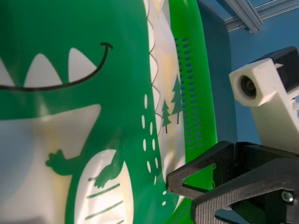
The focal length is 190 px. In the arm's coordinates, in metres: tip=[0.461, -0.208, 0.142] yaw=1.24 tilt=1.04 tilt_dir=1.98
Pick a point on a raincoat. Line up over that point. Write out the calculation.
Raincoat: at (29, 20)
Going straight down, the gripper lands at: (103, 203)
Error right in the image ~ -0.052 m
Error up in the image ~ 0.085 m
Image right, in the arm's axes = (cos(yaw), sin(yaw)) = (cos(1.24), sin(1.24)) = (0.325, 0.946)
Image up, in the arm's axes = (-sin(yaw), cos(yaw)) = (-0.946, 0.325)
Move = error right * image right + error up * image up = -0.052 * (0.325, 0.946) + 0.085 * (-0.946, 0.325) = (-0.097, -0.022) m
Target = tip + move = (0.461, -0.208) + (-0.097, -0.022) = (0.364, -0.230) m
Distance to move = sqrt((-0.097)**2 + (-0.022)**2) = 0.099 m
Lined up before moving (within 0.02 m)? 0.099 >= 0.02, so no
